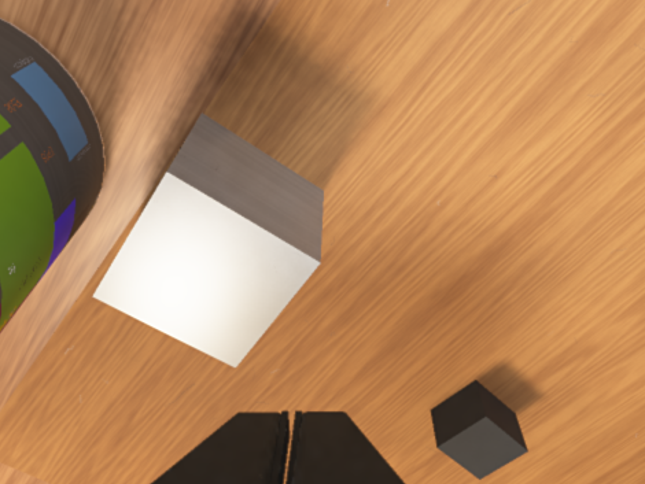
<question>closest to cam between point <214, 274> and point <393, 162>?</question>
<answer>point <214, 274></answer>
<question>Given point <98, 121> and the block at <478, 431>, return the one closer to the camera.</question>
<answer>point <98, 121></answer>
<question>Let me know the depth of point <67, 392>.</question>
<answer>23.5cm</answer>
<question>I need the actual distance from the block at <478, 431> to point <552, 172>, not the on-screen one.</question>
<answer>9.6cm</answer>
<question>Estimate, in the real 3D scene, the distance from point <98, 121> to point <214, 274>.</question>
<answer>6.3cm</answer>
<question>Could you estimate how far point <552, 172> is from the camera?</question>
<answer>18.5cm</answer>
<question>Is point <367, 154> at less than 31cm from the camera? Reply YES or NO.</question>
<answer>YES</answer>
